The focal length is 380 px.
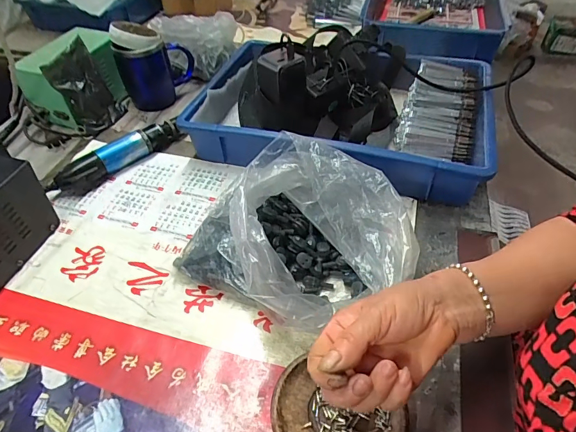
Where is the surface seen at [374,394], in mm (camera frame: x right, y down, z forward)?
(62, 128, 275)

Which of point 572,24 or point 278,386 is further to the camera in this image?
point 572,24

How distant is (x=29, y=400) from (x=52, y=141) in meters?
0.409

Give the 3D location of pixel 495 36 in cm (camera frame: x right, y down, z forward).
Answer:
(38.5, -33.4, 71.0)

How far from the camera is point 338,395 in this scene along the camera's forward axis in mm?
270

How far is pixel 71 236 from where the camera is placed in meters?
0.502

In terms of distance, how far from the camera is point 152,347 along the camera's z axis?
40.0 cm

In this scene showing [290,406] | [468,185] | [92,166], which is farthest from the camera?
[92,166]

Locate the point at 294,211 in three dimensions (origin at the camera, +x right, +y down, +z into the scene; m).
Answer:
(0.008, -0.006, 0.471)

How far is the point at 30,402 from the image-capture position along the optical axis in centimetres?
36.5

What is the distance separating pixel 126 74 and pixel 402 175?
481 mm

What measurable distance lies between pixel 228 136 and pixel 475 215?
1.134 feet

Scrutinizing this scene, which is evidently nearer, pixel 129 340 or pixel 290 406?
pixel 290 406

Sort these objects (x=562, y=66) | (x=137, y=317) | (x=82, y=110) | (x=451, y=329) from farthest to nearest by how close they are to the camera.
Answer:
(x=562, y=66) > (x=82, y=110) > (x=137, y=317) > (x=451, y=329)

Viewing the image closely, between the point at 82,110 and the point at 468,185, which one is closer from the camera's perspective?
the point at 468,185

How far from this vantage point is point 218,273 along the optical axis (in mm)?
425

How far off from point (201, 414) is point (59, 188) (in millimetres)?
378

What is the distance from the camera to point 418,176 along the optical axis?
0.480m

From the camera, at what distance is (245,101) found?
0.618 meters

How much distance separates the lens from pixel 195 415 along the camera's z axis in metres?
0.355

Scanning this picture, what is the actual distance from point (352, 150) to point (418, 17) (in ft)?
2.171

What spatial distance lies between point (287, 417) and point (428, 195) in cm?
31.8

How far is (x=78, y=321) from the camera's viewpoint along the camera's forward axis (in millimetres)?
421
